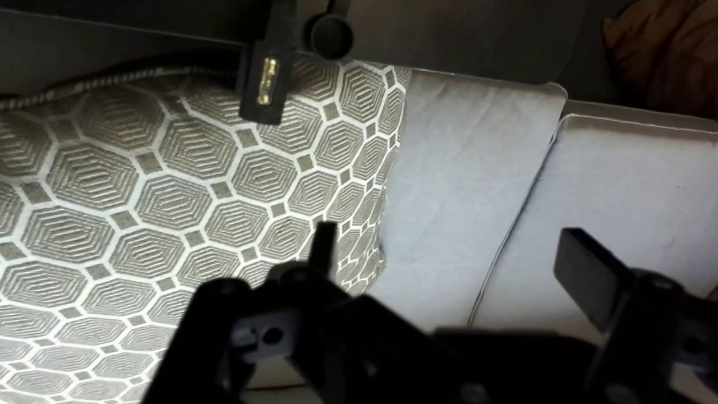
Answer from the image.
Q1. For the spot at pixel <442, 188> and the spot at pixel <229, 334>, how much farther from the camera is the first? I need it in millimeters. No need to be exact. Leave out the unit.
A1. 581

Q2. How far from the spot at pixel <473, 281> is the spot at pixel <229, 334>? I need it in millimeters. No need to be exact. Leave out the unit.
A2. 751

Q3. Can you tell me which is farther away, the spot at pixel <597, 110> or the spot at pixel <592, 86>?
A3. spot at pixel <592, 86>

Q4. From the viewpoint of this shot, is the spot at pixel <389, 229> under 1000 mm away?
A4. Yes.

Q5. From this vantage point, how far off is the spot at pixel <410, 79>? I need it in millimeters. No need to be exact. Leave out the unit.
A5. 576

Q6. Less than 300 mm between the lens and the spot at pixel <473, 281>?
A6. No.

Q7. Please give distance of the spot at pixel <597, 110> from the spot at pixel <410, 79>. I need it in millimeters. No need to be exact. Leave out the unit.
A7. 389

